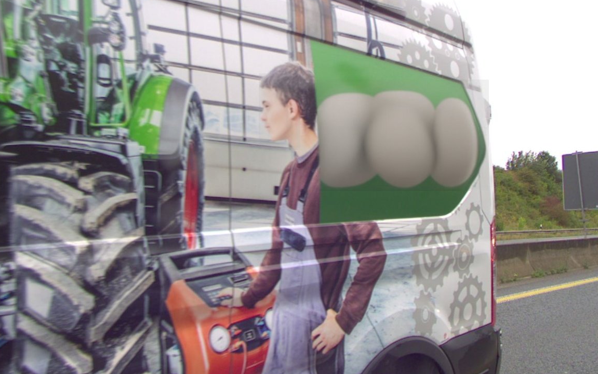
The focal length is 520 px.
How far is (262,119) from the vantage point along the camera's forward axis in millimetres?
1664

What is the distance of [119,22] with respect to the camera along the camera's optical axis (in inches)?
61.4

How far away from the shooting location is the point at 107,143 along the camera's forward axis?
1.36m

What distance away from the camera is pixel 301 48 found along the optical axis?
2.05m

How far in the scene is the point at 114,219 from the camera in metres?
1.51

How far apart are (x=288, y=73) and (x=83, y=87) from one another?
0.79m

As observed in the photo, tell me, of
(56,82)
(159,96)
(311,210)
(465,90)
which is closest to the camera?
(56,82)

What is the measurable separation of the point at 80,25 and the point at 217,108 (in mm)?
555

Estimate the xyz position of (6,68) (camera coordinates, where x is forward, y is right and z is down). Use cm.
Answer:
(130, -75, -29)

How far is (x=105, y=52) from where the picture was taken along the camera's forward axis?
136 centimetres

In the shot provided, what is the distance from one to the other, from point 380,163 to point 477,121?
1067 mm

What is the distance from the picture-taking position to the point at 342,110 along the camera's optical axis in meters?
2.18

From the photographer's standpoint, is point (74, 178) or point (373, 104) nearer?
point (74, 178)

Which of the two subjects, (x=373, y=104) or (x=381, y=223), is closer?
(x=381, y=223)

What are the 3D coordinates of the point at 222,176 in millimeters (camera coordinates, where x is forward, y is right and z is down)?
(1569, -236, -31)

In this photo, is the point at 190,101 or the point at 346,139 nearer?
the point at 190,101

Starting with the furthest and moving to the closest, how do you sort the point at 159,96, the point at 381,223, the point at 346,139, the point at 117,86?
1. the point at 381,223
2. the point at 346,139
3. the point at 117,86
4. the point at 159,96

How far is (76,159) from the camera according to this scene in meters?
1.37

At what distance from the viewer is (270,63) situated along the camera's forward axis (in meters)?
1.68

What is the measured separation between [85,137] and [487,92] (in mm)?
2387

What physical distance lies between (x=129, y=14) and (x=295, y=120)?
820mm

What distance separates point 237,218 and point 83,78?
2.35 ft

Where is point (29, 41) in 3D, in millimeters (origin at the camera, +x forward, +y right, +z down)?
(1361, -718, -371)
